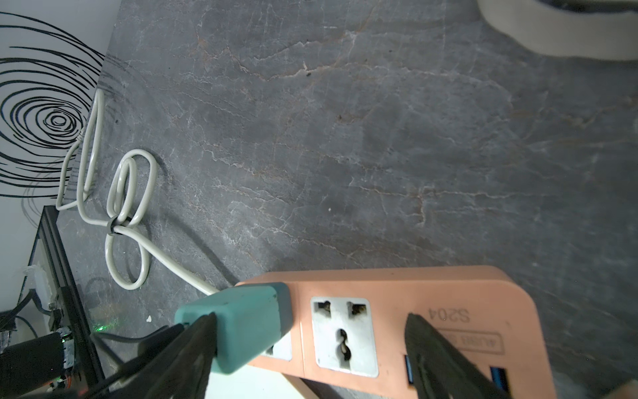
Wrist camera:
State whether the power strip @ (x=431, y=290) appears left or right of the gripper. I'm going with right.
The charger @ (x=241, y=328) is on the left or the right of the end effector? Left.
